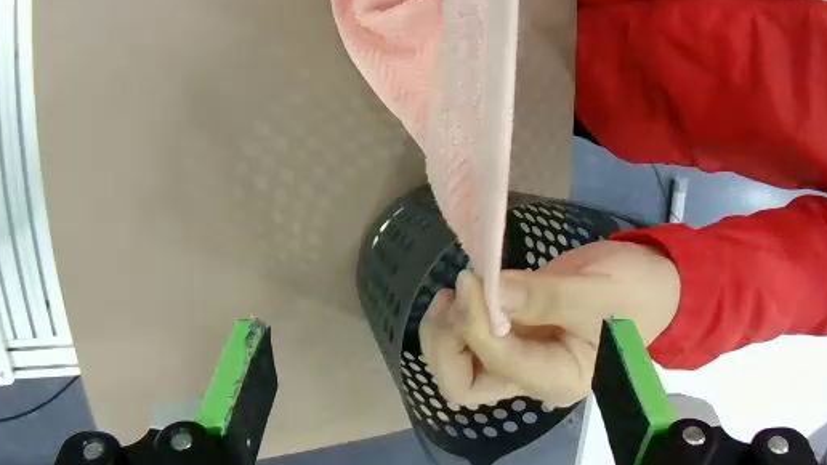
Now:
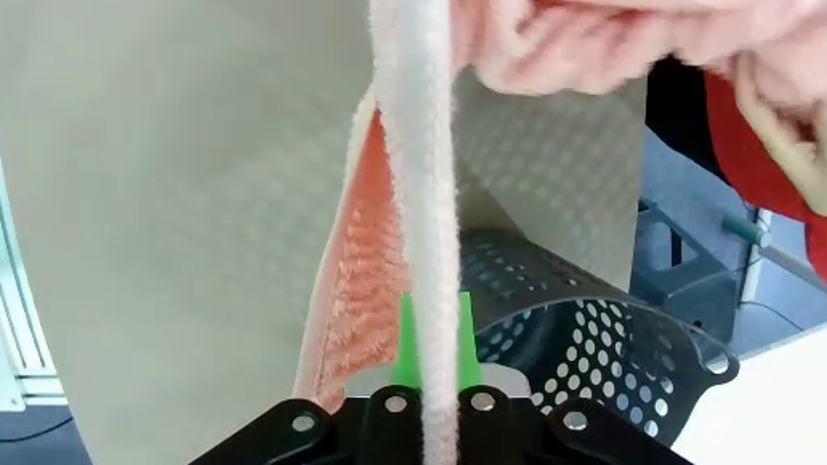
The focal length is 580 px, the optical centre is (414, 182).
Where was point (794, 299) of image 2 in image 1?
hidden
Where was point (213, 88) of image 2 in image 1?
[234, 59]
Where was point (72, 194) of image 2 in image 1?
[102, 149]
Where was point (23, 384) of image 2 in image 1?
[12, 356]
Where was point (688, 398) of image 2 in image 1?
hidden
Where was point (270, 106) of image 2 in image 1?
[280, 76]
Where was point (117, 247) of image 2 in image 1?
[139, 198]
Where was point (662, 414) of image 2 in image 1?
hidden
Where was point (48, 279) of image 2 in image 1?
[70, 230]
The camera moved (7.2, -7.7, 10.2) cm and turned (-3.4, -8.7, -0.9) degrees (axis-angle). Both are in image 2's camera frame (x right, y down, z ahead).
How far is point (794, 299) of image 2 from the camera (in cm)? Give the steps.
In image 1: hidden, so can't triangulate
Depth: about 195.1 cm
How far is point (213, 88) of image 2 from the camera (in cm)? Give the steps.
In image 1: (234, 59)
Lens distortion: too large to triangulate
Depth: about 44.2 cm
